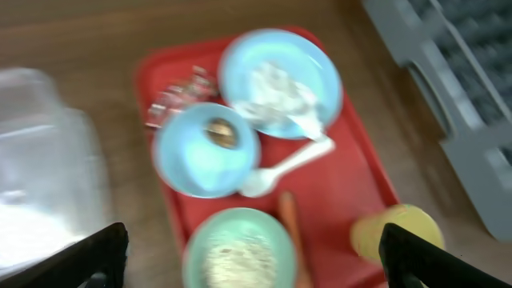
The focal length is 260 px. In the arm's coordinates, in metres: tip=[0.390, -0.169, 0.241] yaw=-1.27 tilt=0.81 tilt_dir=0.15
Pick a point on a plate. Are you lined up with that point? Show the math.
Plate: pixel (238, 223)
Spot straight below the gripper: (225, 236)
Gap right in the image ≈ 0.015 m
Gap up in the image ≈ 0.015 m
Image right, in the arm's axes = (cos(yaw), sin(yaw)) = (cos(-1.27), sin(-1.27)) = (0.296, -0.955)
Image up, in the arm's axes = (-sin(yaw), cos(yaw)) = (0.955, 0.296)
Move = gap right × image right + gap up × image up = 0.015 × (0.296, -0.955) + 0.015 × (0.955, 0.296) = (0.019, -0.010) m
New position = tip + move = (0.390, -0.169) + (0.019, -0.010) = (0.409, -0.179) m
Length of the move = √(0.019² + (-0.010)²) = 0.021 m
Lined up (within 0.02 m)? 0.021 ≥ 0.02, so no
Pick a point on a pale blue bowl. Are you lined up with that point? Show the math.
Pale blue bowl: pixel (205, 169)
Spot straight below the gripper: (225, 236)
Gap right in the image ≈ -0.031 m
Gap up in the image ≈ 0.084 m
Image right, in the arm's axes = (cos(yaw), sin(yaw)) = (cos(-1.27), sin(-1.27)) = (0.296, -0.955)
Image up, in the arm's axes = (-sin(yaw), cos(yaw)) = (0.955, 0.296)
Move = gap right × image right + gap up × image up = -0.031 × (0.296, -0.955) + 0.084 × (0.955, 0.296) = (0.071, 0.054) m
New position = tip + move = (0.390, -0.169) + (0.071, 0.054) = (0.461, -0.115) m
Length of the move = √(0.071² + 0.054²) = 0.089 m
Lined up (within 0.02 m)? 0.089 ≥ 0.02, so no
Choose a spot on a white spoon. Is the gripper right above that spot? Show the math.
White spoon: pixel (260, 183)
Spot straight below the gripper: (225, 236)
Gap right in the image ≈ 0.043 m
Gap up in the image ≈ 0.067 m
Image right, in the arm's axes = (cos(yaw), sin(yaw)) = (cos(-1.27), sin(-1.27)) = (0.296, -0.955)
Image up, in the arm's axes = (-sin(yaw), cos(yaw)) = (0.955, 0.296)
Move = gap right × image right + gap up × image up = 0.043 × (0.296, -0.955) + 0.067 × (0.955, 0.296) = (0.077, -0.021) m
New position = tip + move = (0.390, -0.169) + (0.077, -0.021) = (0.467, -0.190) m
Length of the move = √(0.077² + (-0.021)²) = 0.080 m
Lined up (within 0.02 m)? 0.080 ≥ 0.02, so no
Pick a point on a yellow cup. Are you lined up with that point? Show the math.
Yellow cup: pixel (408, 216)
Spot straight below the gripper: (225, 236)
Gap right in the image ≈ 0.197 m
Gap up in the image ≈ 0.022 m
Image right, in the arm's axes = (cos(yaw), sin(yaw)) = (cos(-1.27), sin(-1.27)) = (0.296, -0.955)
Image up, in the arm's axes = (-sin(yaw), cos(yaw)) = (0.955, 0.296)
Move = gap right × image right + gap up × image up = 0.197 × (0.296, -0.955) + 0.022 × (0.955, 0.296) = (0.079, -0.182) m
New position = tip + move = (0.390, -0.169) + (0.079, -0.182) = (0.469, -0.351) m
Length of the move = √(0.079² + (-0.182)²) = 0.198 m
Lined up (within 0.02 m)? 0.198 ≥ 0.02, so no
